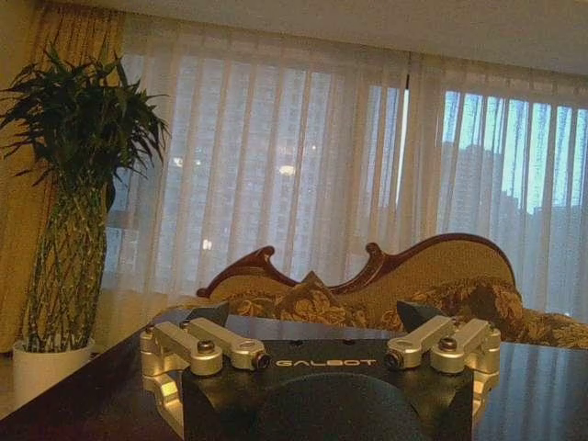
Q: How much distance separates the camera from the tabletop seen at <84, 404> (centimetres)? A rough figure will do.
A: 31 cm
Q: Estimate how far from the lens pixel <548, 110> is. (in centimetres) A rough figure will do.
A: 262 cm
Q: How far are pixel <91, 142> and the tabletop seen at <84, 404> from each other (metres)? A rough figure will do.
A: 1.55 m
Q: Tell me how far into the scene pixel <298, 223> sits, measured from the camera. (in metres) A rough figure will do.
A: 2.49 m
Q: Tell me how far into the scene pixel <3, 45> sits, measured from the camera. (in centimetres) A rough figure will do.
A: 207 cm
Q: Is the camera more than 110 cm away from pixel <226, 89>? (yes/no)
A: yes
